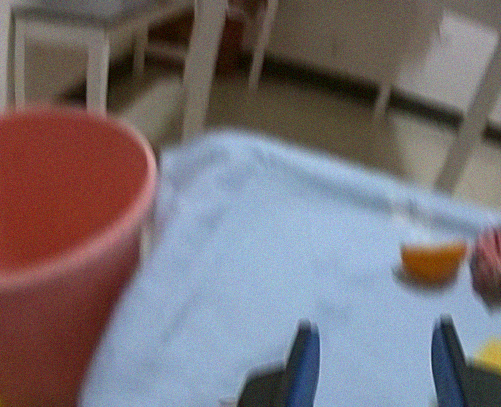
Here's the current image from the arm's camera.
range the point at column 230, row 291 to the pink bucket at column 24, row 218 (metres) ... 0.26
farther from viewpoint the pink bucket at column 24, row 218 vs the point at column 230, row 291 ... pink bucket at column 24, row 218
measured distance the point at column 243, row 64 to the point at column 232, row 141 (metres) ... 1.67
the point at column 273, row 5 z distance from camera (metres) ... 1.72
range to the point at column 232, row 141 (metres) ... 0.41
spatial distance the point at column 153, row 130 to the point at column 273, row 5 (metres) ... 0.77
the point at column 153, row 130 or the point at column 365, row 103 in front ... point at column 153, row 130
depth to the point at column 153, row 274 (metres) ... 0.27
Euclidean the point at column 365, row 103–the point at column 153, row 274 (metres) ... 1.90
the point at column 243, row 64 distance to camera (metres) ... 1.97
